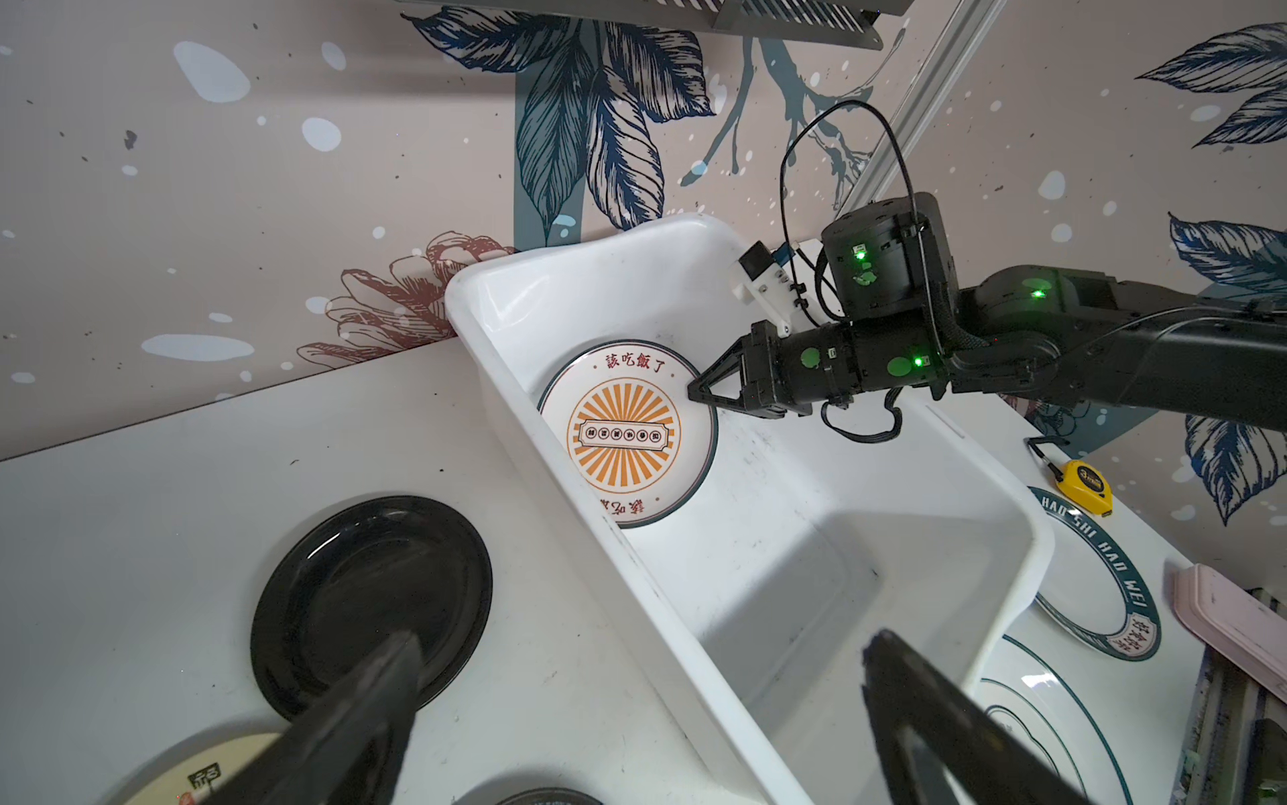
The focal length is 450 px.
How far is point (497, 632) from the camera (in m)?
0.34
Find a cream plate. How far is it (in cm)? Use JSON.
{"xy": [619, 409], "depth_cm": 46.0}
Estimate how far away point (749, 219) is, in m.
0.71
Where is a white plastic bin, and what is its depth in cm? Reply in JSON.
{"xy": [828, 541], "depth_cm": 46.2}
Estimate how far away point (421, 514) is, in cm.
36.2
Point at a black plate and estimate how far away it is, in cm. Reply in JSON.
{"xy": [391, 568], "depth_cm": 34.6}
